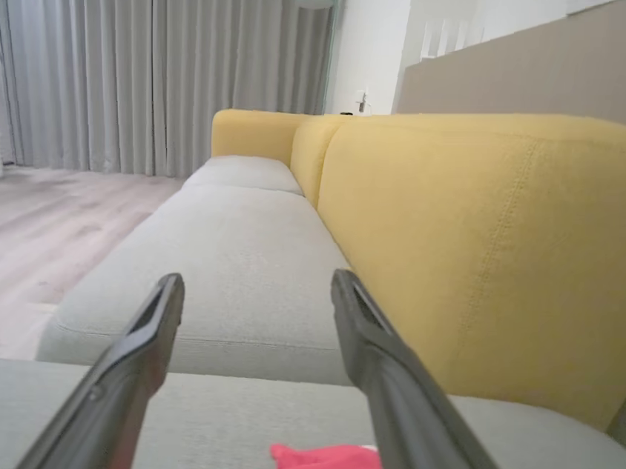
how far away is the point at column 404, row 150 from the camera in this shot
74 centimeters

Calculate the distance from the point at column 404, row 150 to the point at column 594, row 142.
32 centimeters

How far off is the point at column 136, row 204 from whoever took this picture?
234 centimeters

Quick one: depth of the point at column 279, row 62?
332 centimeters

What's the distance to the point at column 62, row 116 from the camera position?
309 centimeters

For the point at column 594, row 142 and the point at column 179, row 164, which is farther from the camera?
the point at column 179, row 164

